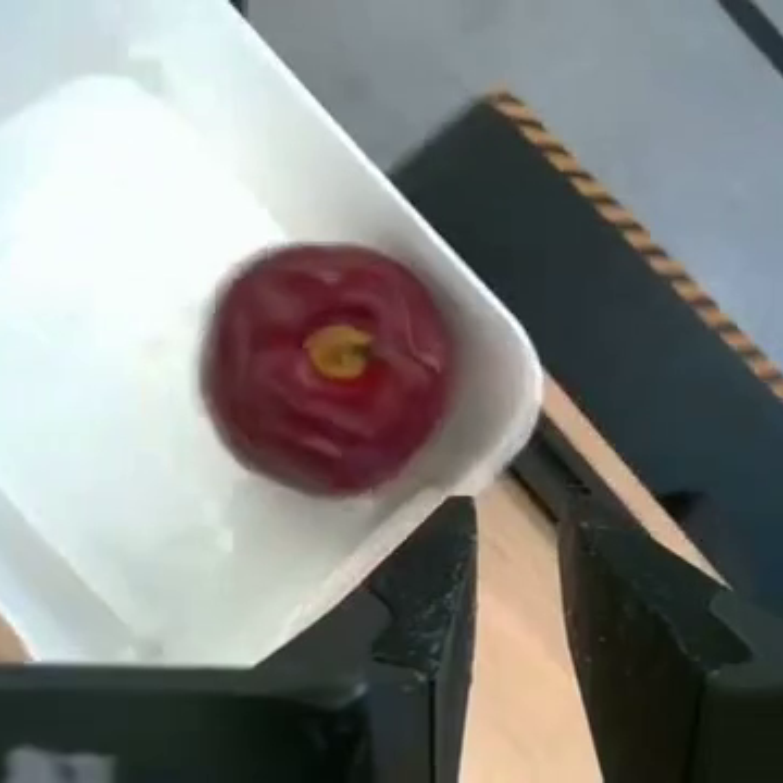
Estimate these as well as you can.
Find the depth of the tray seen at (5, 283). -> Around 9.0 inches.
Determine whether the fruit seen at (327, 368) is wider than 3 inches. -> No.
At what distance from the camera does the fruit seen at (327, 368) appear? -> Around 6.7 inches.
